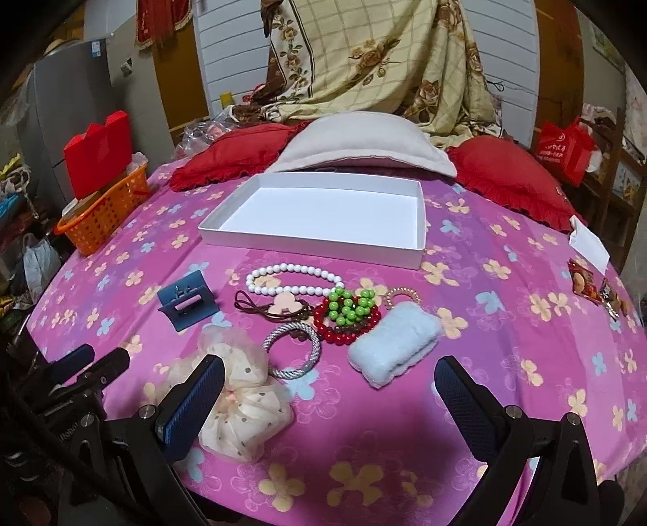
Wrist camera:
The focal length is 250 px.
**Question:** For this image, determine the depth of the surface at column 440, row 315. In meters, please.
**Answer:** It's about 0.252 metres away.

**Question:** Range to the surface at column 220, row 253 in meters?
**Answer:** It's roughly 0.357 metres from the lens.

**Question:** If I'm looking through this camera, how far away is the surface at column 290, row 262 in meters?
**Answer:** Roughly 0.328 metres.

